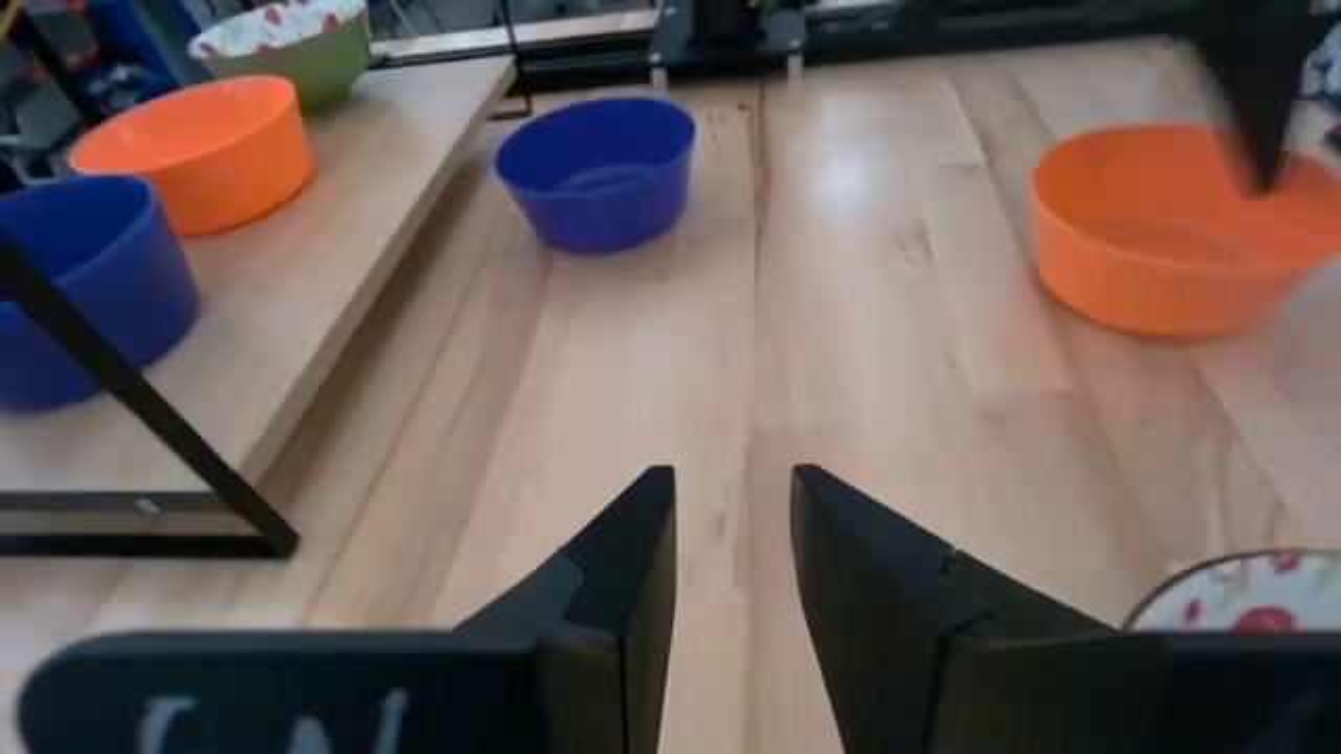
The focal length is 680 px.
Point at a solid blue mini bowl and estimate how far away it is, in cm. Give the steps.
Position in the image: (594, 160)
Opposite edges: (520, 203), (691, 146)
Span in the image = √((691 - 520)² + (203 - 146)²) = 180 px
True span ≈ 10.9 cm
Depth = focal length · true span / span in the image = 680 · 10.9 / 180 = 41.2 cm
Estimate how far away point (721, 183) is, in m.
0.435
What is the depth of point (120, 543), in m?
0.291
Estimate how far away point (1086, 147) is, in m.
0.328
